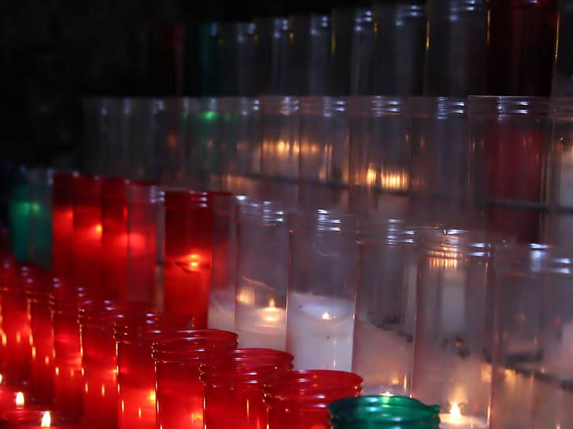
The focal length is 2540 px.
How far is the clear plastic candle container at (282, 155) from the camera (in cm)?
201.6
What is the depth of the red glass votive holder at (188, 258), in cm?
190.2
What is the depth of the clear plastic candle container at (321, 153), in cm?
192.7
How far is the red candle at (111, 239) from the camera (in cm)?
209.5
